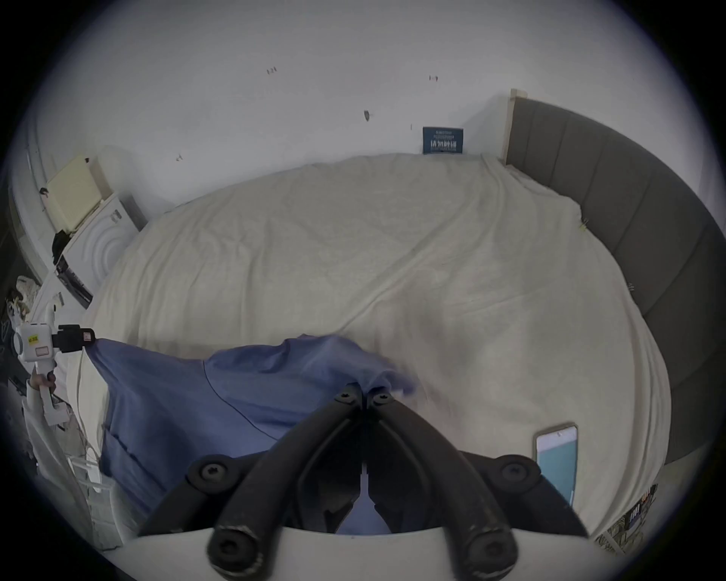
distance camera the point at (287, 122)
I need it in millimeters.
673
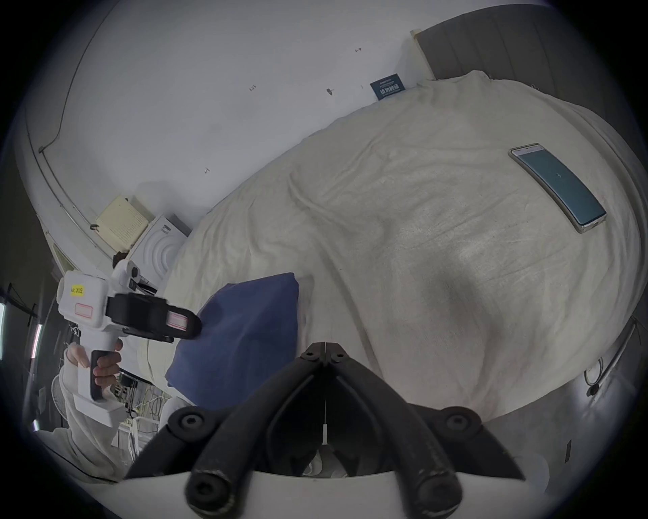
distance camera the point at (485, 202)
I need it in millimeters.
159
